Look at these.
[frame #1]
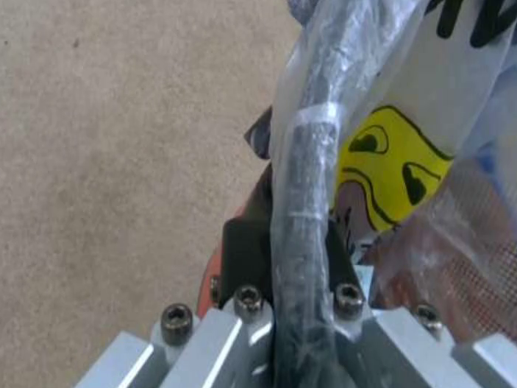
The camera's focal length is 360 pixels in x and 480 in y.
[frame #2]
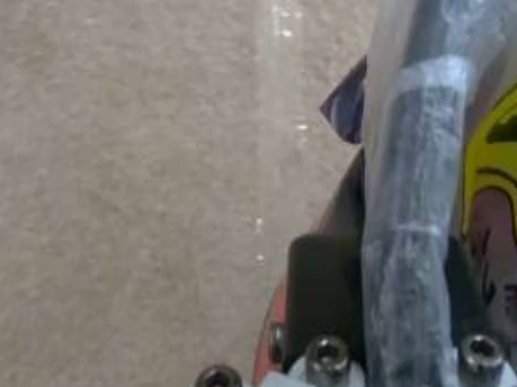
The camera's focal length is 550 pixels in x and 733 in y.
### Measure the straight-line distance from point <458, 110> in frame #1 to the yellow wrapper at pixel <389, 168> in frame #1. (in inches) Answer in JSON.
{"estimate_in": 1.5}

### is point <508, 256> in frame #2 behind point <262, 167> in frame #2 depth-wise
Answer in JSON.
{"estimate": false}

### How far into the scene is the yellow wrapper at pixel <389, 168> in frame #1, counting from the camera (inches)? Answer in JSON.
{"estimate_in": 7.3}

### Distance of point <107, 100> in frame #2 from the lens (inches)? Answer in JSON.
{"estimate_in": 17.6}

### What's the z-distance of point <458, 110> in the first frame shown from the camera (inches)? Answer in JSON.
{"estimate_in": 6.2}

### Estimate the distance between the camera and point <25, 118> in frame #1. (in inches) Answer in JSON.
{"estimate_in": 16.7}

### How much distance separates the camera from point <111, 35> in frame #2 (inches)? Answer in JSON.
{"estimate_in": 18.3}

